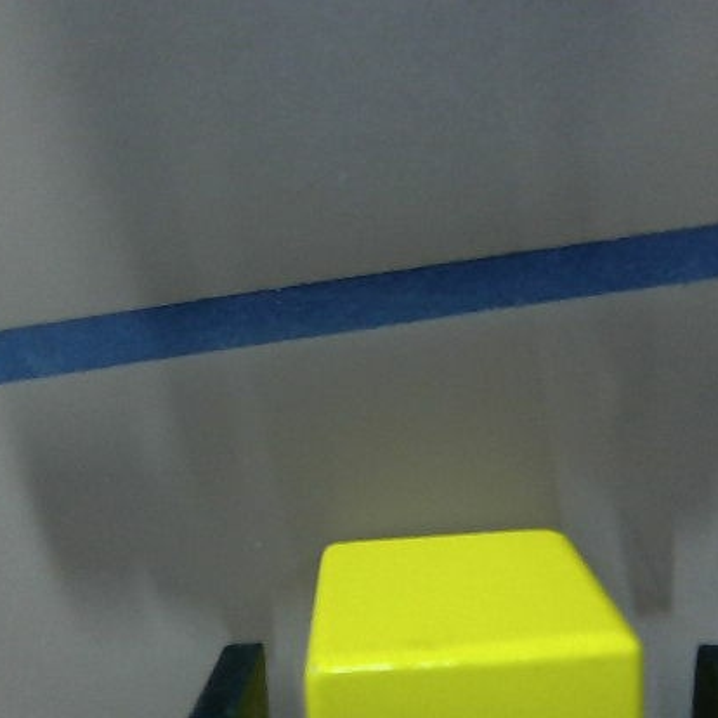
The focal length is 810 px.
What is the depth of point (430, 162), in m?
0.157
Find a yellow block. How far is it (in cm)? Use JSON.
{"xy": [474, 673], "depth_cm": 11.9}
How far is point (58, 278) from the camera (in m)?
0.160
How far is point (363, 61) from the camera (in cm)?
15.2
